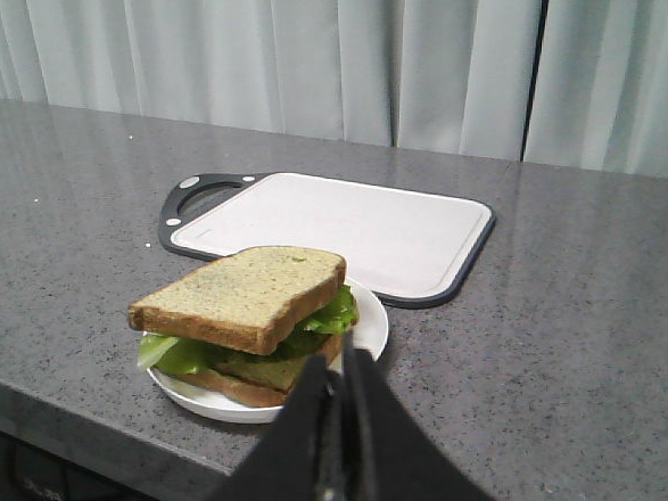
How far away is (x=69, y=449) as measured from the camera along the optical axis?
15.77 inches

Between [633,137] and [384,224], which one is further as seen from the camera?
[633,137]

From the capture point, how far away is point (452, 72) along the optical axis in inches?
31.96

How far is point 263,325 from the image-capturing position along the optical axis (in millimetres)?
333

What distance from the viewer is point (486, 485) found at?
0.323 metres

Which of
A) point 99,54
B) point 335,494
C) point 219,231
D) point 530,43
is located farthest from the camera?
point 99,54

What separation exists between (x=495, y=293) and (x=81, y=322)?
0.357 metres

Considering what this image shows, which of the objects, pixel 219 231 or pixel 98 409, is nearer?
pixel 98 409

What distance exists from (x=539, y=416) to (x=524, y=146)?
53.1 centimetres

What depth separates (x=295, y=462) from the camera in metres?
0.075

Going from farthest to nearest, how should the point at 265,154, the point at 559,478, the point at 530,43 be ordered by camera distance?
the point at 265,154
the point at 530,43
the point at 559,478

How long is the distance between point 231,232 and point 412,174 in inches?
11.32

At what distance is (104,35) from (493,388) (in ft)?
3.194

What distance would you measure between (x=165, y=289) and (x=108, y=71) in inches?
32.59

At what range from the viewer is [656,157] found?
738 mm

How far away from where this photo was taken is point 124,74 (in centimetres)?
105.6

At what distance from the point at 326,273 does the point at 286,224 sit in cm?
22.7

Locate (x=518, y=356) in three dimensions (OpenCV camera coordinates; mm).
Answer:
(137, 79, 421)

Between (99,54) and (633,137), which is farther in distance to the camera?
(99,54)

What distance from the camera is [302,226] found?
61.9cm

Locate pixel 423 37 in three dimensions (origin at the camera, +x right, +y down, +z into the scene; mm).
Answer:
(127, -302, 794)

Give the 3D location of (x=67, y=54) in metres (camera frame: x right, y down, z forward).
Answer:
(-0.521, -0.384, 1.096)

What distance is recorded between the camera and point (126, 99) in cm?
107.9
